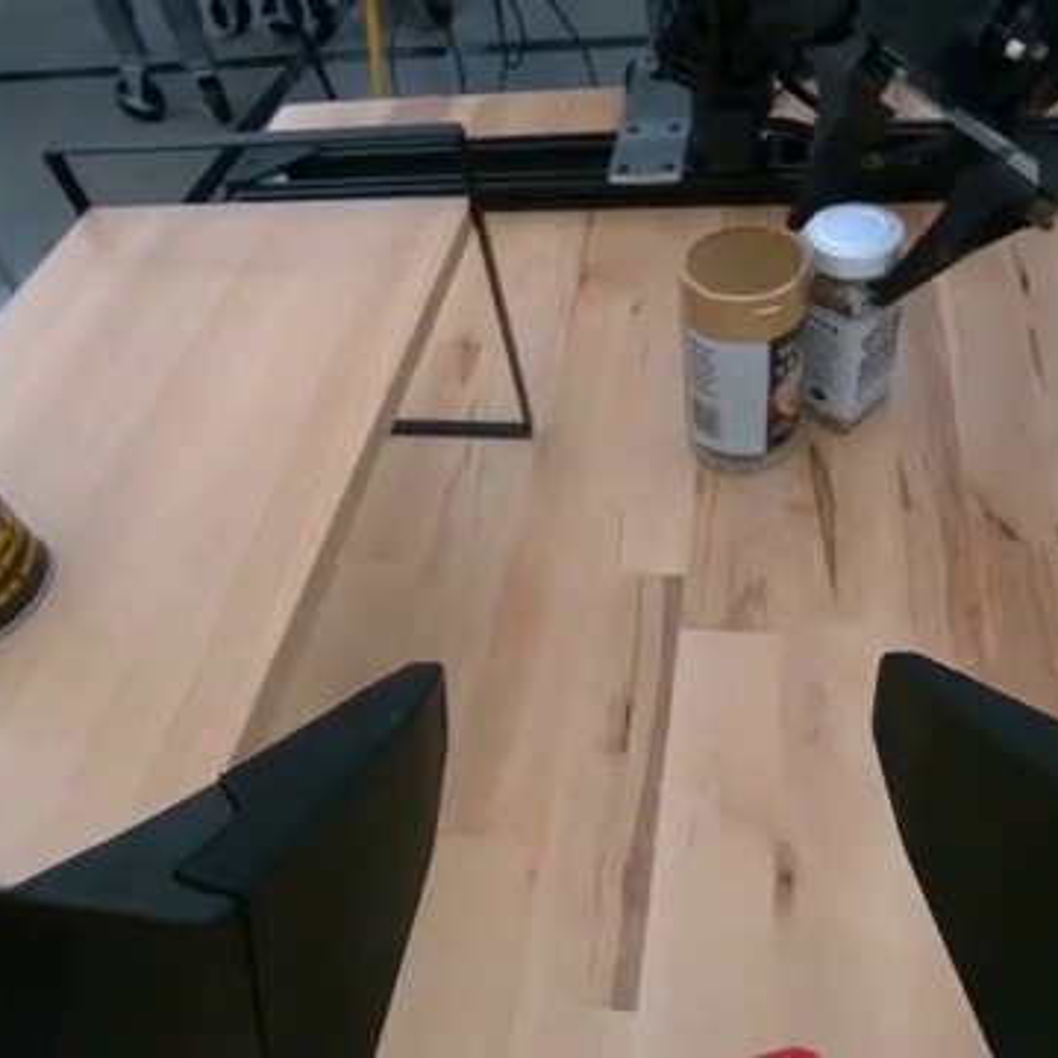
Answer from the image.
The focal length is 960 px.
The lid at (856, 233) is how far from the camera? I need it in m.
It's 0.435m away.

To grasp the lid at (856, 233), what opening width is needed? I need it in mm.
42mm, roughly.

